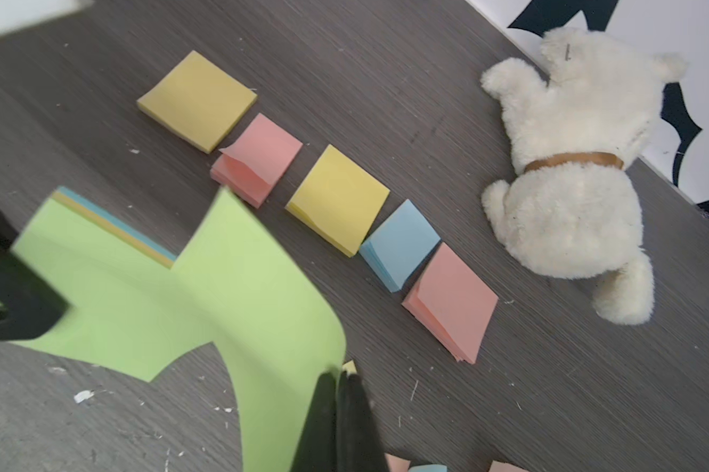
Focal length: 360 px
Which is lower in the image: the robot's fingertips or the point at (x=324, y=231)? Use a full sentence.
The robot's fingertips are lower in the image.

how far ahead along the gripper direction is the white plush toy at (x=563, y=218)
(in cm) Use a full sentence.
Measured along the approach axis, the fingertips are short of the white plush toy at (x=563, y=218) by 21.5 centimetres.

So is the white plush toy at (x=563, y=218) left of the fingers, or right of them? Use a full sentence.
Aligning the TCP with the white plush toy at (x=563, y=218) requires a shift to the right.

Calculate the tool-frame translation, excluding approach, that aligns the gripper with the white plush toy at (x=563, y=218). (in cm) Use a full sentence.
Aligning the claw with the white plush toy at (x=563, y=218) in gripper coordinates takes 19.5 centimetres to the right and 7.9 centimetres down.

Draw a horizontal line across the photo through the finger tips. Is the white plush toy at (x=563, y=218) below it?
No.

